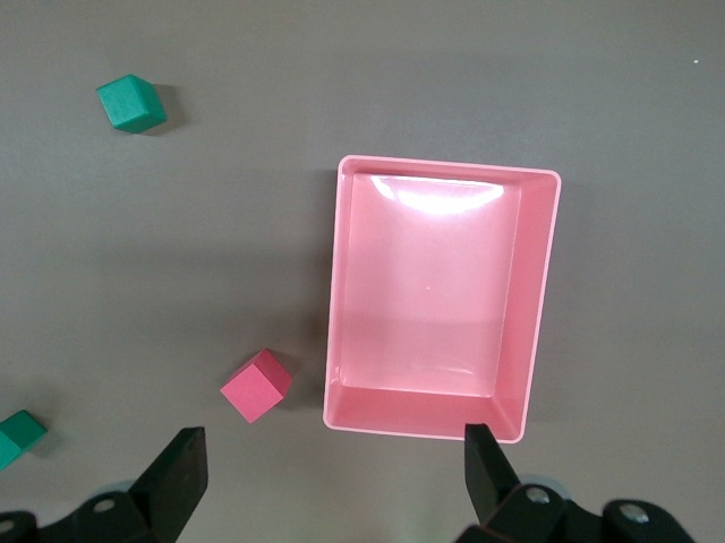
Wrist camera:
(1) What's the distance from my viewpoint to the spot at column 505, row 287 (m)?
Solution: 0.586 m
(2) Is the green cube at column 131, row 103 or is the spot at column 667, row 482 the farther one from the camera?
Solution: The spot at column 667, row 482
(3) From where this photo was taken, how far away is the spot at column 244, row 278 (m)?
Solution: 0.600 m
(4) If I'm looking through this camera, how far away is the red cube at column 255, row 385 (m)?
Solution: 0.560 m
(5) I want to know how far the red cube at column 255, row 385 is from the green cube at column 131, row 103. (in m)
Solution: 0.375 m
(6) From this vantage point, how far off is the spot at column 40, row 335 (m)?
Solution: 0.626 m
